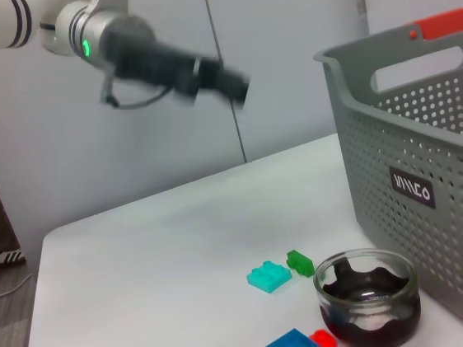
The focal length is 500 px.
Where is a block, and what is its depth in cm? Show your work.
Pixel: (269, 276)
Opposite edges: (254, 286), (282, 266)
Apparent size = sqrt((282 - 254)^2 + (286 - 266)^2) = 34 px
Real size ≈ 3.6 cm
Depth = focal length * real size / apparent size = 500 * 3.6 / 34 = 52.9 cm
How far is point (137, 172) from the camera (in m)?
0.859
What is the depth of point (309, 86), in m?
0.886
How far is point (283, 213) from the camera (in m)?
0.640
